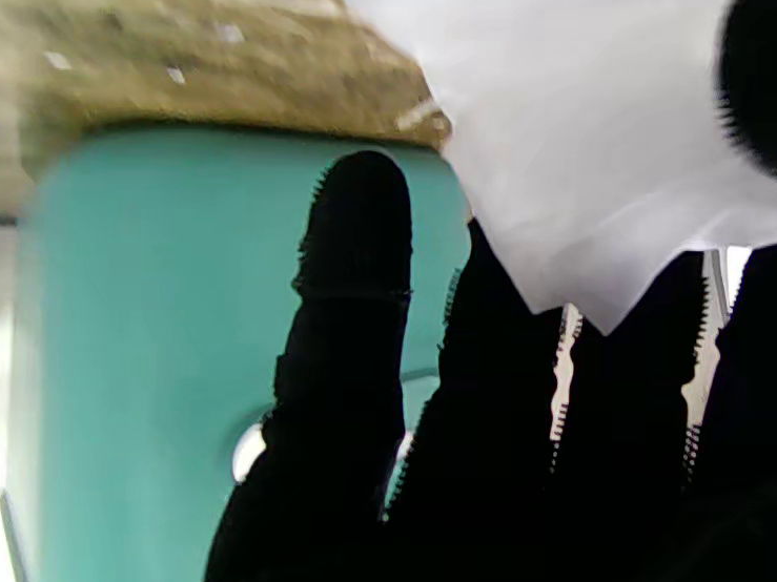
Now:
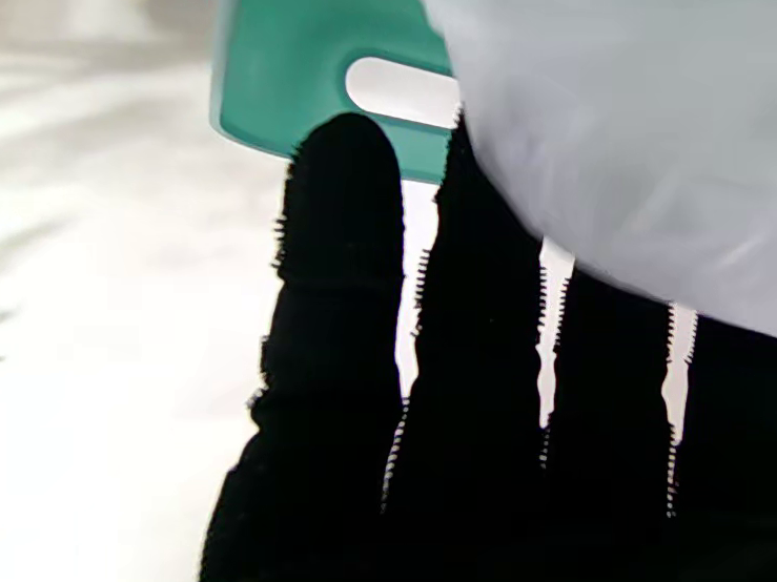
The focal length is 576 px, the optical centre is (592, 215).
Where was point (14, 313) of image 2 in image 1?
out of view
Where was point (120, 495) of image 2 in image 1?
out of view
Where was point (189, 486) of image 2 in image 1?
out of view
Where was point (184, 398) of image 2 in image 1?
out of view
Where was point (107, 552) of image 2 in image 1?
out of view
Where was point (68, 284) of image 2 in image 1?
out of view
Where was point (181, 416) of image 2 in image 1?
out of view
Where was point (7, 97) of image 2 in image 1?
out of view
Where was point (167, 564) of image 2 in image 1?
out of view
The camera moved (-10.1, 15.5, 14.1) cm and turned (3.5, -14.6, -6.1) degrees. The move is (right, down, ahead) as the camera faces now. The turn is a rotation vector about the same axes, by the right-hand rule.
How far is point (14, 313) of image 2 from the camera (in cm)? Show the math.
In image 1: out of view, so can't triangulate
Depth by eye ≈ 28.5 cm
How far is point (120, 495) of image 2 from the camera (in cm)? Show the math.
In image 1: out of view, so can't triangulate
Depth by eye ≈ 30.4 cm
